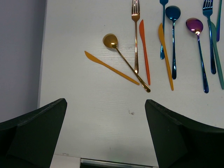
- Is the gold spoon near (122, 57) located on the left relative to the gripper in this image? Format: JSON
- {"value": false}
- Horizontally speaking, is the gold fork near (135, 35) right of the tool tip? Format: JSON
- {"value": true}
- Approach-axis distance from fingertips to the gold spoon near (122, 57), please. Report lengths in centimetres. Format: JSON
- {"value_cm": 22.8}
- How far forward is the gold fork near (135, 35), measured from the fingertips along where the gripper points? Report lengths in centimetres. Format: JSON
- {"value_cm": 27.6}
